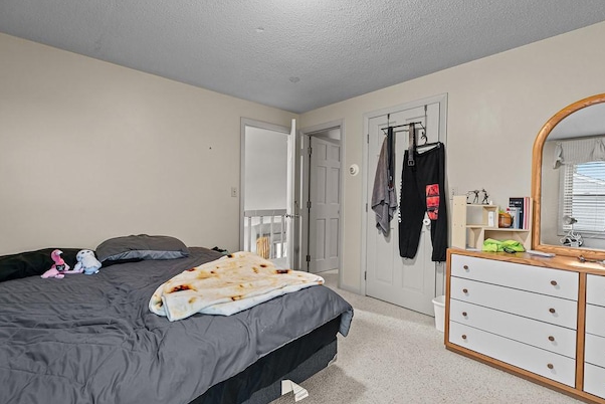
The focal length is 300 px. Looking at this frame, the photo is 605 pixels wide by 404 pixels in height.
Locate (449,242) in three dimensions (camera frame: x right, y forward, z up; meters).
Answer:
(1.43, 2.98, -0.40)

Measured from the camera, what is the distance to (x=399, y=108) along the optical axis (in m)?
3.39

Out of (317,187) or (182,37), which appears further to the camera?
(317,187)

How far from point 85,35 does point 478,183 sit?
3571mm

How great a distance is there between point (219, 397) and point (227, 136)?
10.0ft

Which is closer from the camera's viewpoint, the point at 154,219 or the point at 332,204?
the point at 154,219

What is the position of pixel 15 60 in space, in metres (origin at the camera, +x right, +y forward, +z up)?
(-2.34, 2.43, 1.15)

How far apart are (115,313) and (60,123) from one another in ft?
6.86

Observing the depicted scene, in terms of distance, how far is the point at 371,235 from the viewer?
3.69 m

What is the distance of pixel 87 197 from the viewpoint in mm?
2798

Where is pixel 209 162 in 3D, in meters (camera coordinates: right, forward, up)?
(-1.12, 3.63, 0.48)

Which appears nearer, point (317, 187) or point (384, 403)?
point (384, 403)

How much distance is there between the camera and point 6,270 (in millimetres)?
2008

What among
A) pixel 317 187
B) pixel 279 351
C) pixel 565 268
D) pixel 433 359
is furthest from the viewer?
pixel 317 187

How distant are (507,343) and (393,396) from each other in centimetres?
94

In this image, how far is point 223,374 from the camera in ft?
4.09

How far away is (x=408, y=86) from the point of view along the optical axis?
10.9 feet

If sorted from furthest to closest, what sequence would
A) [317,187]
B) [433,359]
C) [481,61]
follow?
[317,187], [481,61], [433,359]

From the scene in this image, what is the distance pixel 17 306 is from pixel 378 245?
10.4 ft

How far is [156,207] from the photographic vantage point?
3.22 m

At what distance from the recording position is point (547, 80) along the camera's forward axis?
7.94 feet

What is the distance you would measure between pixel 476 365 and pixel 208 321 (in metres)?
2.01

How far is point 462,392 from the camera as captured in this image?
75.0 inches
